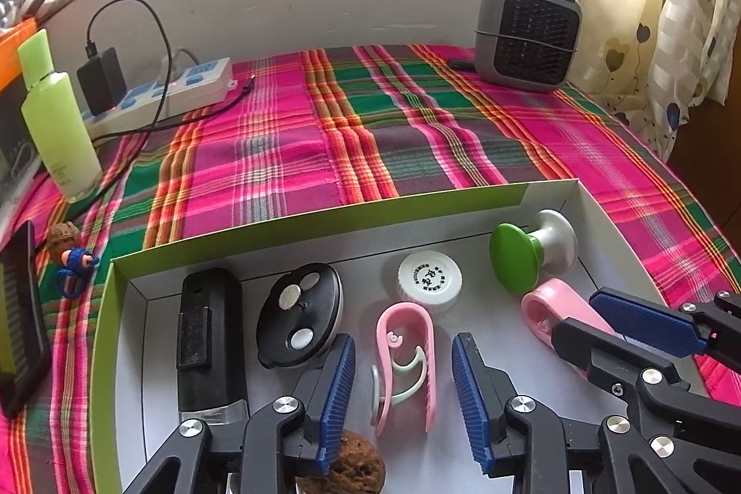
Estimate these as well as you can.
Q1. With the pink plaid cloth at [403, 129] as the reference, is the black case at [210, 339] down or up on screen?
A. down
B. up
A1. A.

Q2. To reach the white cap at [429, 279], does the power strip at [176, 83] need to go left or right, judging by the image?
A. right
B. left
A2. A.

Q3. Against the grey heater at [526, 39], is the black round lid at [301, 314] down or up in the picture?
A. up
B. down
A3. B.

Q4. The pink clip at [406, 364] stays where it is. Does the green-and-white spool at [531, 249] need to be moved left or right to reach it?
A. right
B. left
A4. B.

